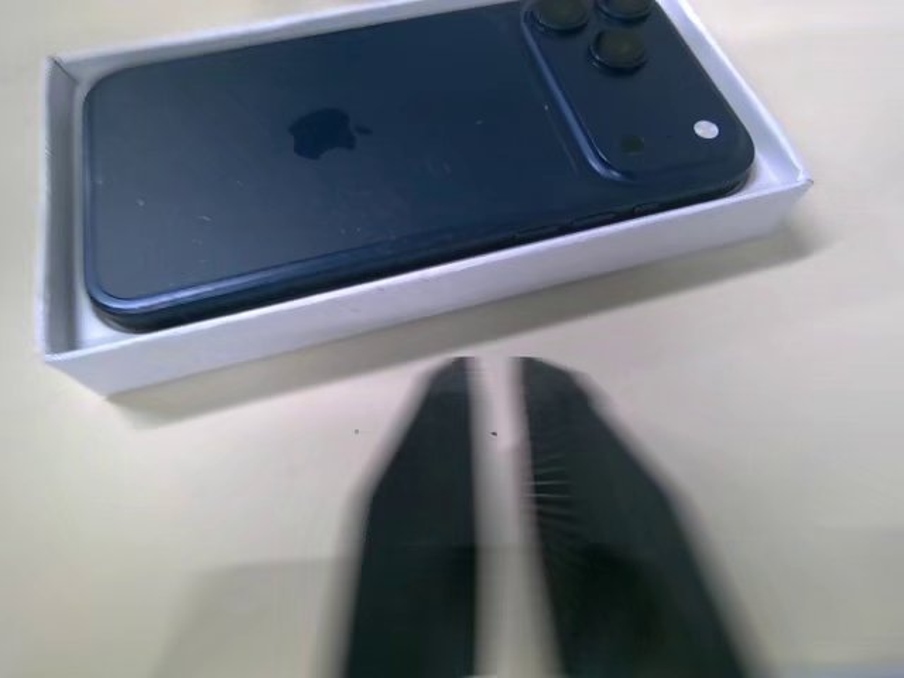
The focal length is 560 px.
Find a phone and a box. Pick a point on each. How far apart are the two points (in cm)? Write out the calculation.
Phone: at (259, 175), depth ≈ 12.7 cm
Box: at (110, 360), depth ≈ 10.9 cm
Offset across the image ≈ 4.8 cm
Depth offset = 12.7 - 10.9 = 1.8 cm
Total distance = √(offset across the image² + depth offset²) = √(4.8² + 1.8²) = 5.1 cm
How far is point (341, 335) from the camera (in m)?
0.124
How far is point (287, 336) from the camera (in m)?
0.122
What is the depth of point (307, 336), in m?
0.124
